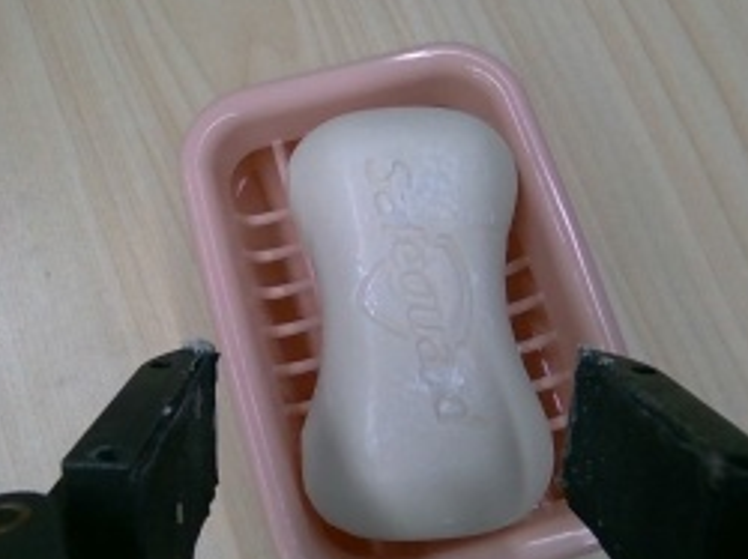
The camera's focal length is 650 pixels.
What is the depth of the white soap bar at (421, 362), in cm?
13.3
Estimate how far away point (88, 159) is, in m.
0.186
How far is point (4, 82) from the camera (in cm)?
19.2
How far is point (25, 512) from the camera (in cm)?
6.7
